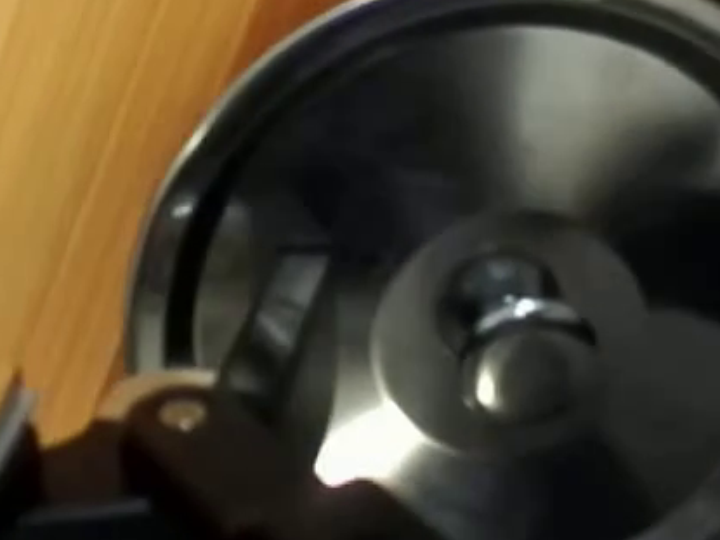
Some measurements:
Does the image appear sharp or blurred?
Somewhat blurred.

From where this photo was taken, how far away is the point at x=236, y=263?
174 millimetres

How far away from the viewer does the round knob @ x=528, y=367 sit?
175 millimetres

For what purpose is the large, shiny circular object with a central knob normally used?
Covering a pot or pan.

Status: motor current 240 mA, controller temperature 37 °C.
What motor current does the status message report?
The reported motor current is 240 mA.

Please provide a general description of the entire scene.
A shiny, circular metal lid with a rounded knob at its centre rests on a wooden surface. Dark mechanical parts, which appear to belong to the gripper, are visible at the lower left. Bright and dark reflections extend across the metal.

